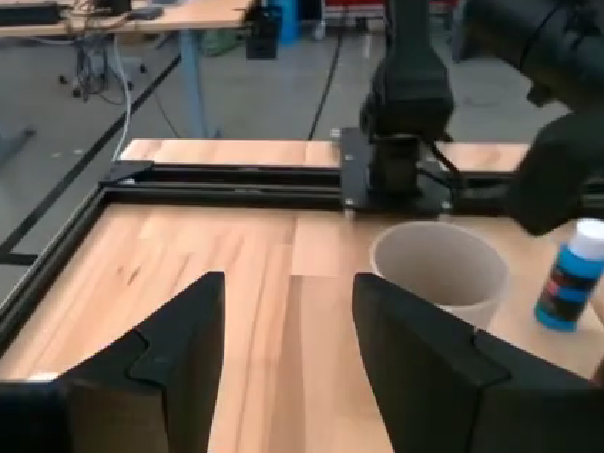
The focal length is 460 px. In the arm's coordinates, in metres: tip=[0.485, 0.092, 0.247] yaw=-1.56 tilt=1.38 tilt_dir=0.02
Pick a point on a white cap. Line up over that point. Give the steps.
White cap: pixel (590, 245)
Going straight down, the gripper lands: below the image
Error right in the image: about 0.242 m
Error up in the image: about 0.203 m
Image right, in the arm's axes = (cos(yaw), sin(yaw)) = (cos(-1.56), sin(-1.56)) = (0.011, -1.000)
Image up, in the arm's axes = (-sin(yaw), cos(yaw)) = (1.000, 0.011)
Move = error right * image right + error up * image up = 0.242 * (0.011, -1.000) + 0.203 * (1.000, 0.011) = (0.206, -0.240) m
Target = tip + move = (0.485, 0.092) + (0.206, -0.240) = (0.691, -0.148) m
Length of the move = sqrt(0.206^2 + (-0.240)^2) = 0.316 m
Lined up before moving (within 0.02 m)? 0.316 >= 0.02, so no
